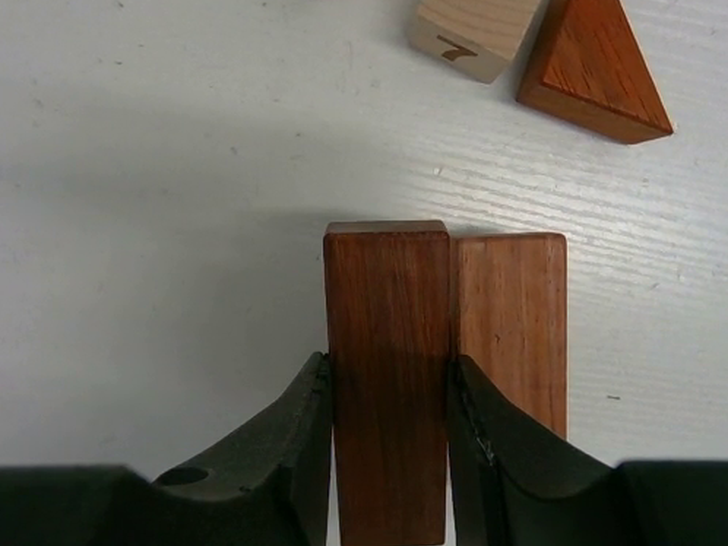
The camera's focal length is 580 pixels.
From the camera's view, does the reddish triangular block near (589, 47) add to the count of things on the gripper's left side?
No.
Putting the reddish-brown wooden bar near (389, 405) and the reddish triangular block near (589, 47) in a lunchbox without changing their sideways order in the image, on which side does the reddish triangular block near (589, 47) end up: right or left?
Right.
